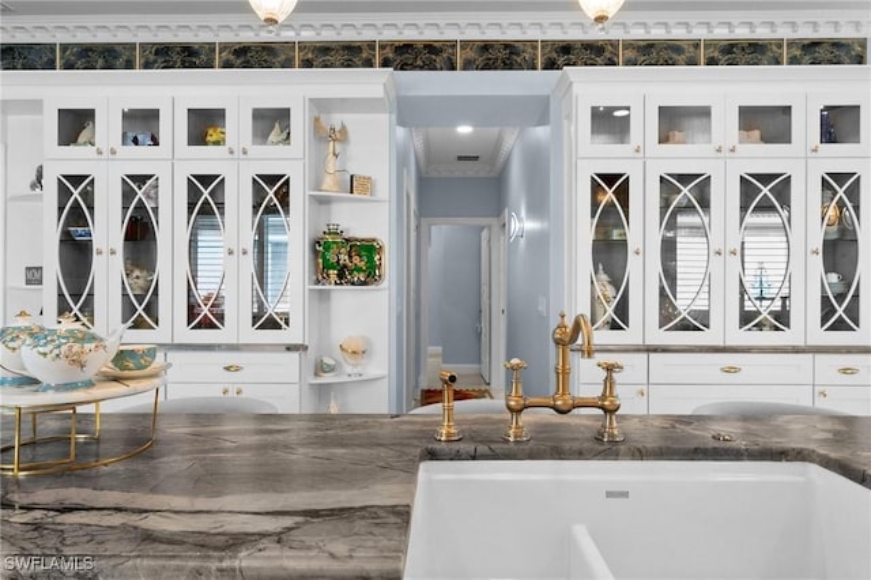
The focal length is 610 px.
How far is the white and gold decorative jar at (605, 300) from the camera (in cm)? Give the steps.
Opposite edges: (600, 262), (604, 329)
Real size ≈ 33.9 cm
Size in the image = √((604 - 600)² + (329 - 262)²) = 67 px
Depth = focal length × real size / size in the image = 610 × 33.9 / 67 = 308.6 cm
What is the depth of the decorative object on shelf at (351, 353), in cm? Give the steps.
Opposite edges: (353, 335), (353, 377)
Real size ≈ 23.3 cm
Size in the image = 377 - 335 = 42 px
Depth = focal length × real size / size in the image = 610 × 23.3 / 42 = 338.4 cm
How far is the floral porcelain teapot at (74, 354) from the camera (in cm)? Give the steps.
Opposite edges: (20, 352), (117, 352)
Real size ≈ 16.5 cm
Size in the image = 117 - 20 = 97 px
Depth = focal length × real size / size in the image = 610 × 16.5 / 97 = 103.8 cm
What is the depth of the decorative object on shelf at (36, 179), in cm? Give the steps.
Opposite edges: (38, 164), (38, 191)
Real size ≈ 15.3 cm
Size in the image = 191 - 164 = 27 px
Depth = focal length × real size / size in the image = 610 × 15.3 / 27 = 345.7 cm
